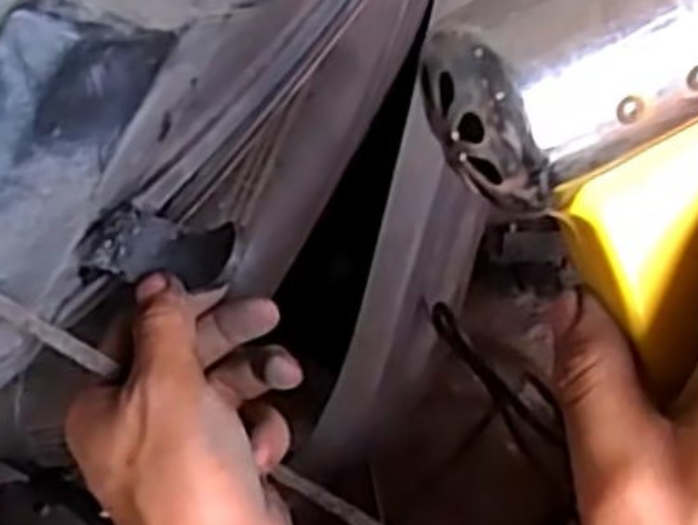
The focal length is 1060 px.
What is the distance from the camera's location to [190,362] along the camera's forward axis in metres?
0.39

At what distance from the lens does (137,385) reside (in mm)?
376

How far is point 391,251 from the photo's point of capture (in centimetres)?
56.5

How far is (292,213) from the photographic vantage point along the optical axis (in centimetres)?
49.9

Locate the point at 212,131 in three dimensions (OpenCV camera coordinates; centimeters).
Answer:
(-5.7, -5.6, 45.3)

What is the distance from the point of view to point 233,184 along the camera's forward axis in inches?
19.29

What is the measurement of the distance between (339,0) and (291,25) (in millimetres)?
27

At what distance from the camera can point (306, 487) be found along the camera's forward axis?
43.7cm

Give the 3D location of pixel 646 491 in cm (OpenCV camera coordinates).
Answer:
(6.8, 5.2, 23.7)

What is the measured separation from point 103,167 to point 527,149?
179 millimetres

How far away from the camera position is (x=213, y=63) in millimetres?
406

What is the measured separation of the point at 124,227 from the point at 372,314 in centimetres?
17.1

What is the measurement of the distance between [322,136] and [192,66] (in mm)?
118

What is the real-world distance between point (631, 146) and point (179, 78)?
0.20m

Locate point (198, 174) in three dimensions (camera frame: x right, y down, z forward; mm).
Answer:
(-63, -38, 460)

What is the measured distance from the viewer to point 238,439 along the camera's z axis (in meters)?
0.37

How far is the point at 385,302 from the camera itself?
0.57 meters
